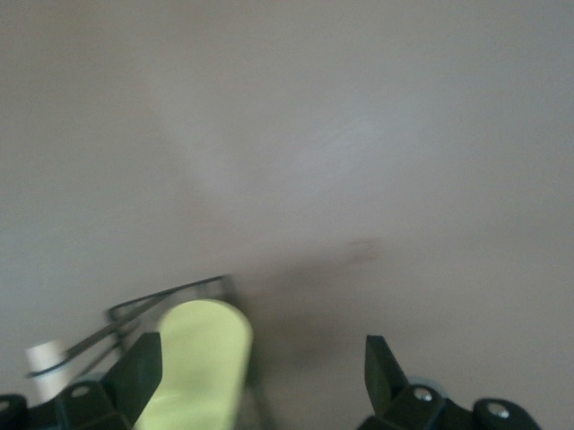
The spot at pixel (546, 399) and the yellow cup at (196, 367) sit about 35 cm from each other.
The camera is separated from the yellow cup at (196, 367) by 21 cm.
The spot at pixel (176, 248) has a depth from the camera of 37 cm.
The camera is separated from the spot at pixel (527, 385) by 35 cm.
The spot at pixel (67, 305) has a depth from the camera of 38 cm.
Measured point to point, the spot at pixel (66, 68) and the spot at pixel (525, 373) are 57 cm apart.
From the viewpoint of this photo, the spot at pixel (133, 164) is 37 cm away.
